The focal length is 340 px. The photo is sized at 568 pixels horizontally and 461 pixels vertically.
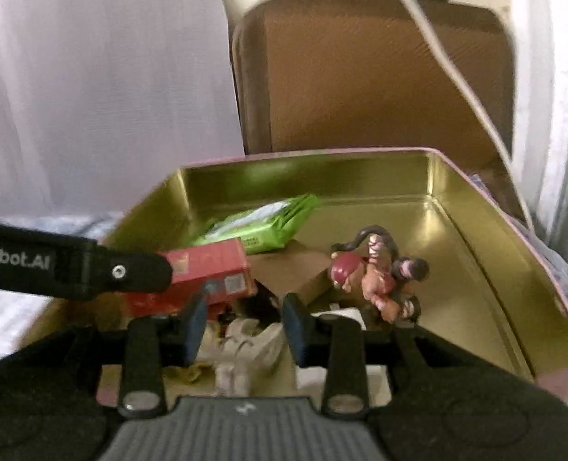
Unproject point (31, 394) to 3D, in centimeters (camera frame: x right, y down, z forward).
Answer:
(-4.7, 3.2, 4.7)

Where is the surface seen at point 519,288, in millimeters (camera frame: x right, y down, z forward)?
(159, 39, 187)

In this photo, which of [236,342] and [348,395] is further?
[236,342]

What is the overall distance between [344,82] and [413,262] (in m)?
0.243

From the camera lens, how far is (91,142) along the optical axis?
0.418m

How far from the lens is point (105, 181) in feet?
1.466

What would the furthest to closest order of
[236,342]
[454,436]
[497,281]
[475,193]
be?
[475,193], [497,281], [236,342], [454,436]

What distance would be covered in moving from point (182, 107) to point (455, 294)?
1.196 feet

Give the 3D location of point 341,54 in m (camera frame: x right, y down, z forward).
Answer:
(0.068, -0.195, 0.344)

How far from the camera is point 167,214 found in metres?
0.351

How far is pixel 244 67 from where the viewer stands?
36.4 centimetres

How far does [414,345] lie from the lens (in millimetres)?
80

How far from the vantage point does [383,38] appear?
33.2 centimetres

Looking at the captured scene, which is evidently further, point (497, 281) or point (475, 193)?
point (475, 193)

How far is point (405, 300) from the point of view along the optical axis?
0.215 meters

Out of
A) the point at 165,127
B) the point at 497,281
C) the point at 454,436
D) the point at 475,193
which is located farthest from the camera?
the point at 165,127

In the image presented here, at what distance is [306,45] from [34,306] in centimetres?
39.8

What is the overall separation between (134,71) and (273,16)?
0.189m

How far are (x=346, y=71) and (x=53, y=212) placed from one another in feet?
1.615

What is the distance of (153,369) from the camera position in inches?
2.61

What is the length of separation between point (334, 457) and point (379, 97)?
15.21 inches

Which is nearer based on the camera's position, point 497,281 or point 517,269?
point 517,269

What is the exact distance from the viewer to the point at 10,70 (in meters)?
0.355
